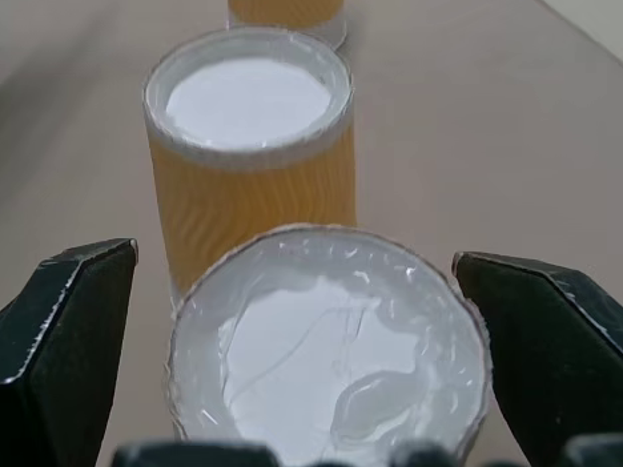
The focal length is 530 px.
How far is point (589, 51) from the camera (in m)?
0.283
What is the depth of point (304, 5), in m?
0.259
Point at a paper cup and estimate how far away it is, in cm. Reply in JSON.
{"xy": [324, 346], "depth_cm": 8.6}
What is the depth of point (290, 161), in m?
0.127
